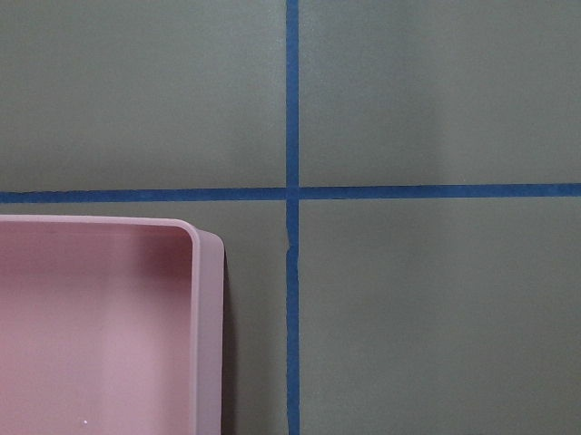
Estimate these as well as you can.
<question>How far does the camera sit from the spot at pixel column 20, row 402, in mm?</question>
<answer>346 millimeters</answer>
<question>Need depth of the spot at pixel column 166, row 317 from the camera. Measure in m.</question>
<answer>0.342 meters</answer>
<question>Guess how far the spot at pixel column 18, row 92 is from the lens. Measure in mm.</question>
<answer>359 millimeters</answer>
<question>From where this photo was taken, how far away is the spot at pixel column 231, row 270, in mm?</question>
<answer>343 millimeters</answer>
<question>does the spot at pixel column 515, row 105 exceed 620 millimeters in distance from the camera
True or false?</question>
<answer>false</answer>
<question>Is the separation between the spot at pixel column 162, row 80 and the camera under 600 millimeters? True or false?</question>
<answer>true</answer>
